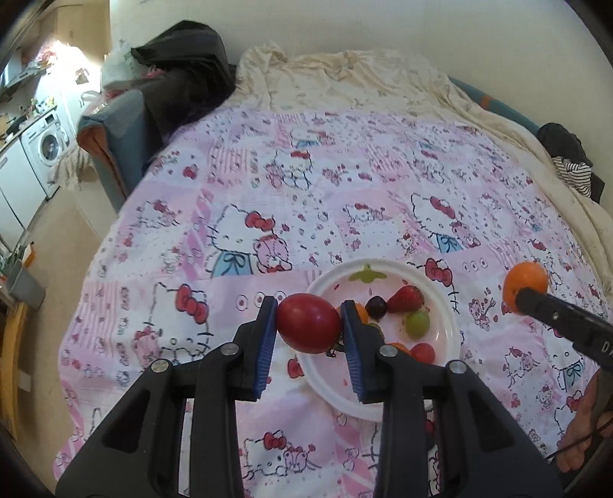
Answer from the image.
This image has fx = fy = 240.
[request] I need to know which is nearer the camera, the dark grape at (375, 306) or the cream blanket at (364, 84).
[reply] Should be the dark grape.
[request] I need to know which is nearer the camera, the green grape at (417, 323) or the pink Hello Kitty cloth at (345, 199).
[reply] Should be the green grape.
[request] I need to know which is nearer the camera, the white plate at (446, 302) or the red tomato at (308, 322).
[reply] Should be the red tomato.
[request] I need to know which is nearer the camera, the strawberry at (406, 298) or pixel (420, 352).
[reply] Should be pixel (420, 352).
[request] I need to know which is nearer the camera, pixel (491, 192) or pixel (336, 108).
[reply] Should be pixel (491, 192).
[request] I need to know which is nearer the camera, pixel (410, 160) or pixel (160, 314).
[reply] Should be pixel (160, 314).
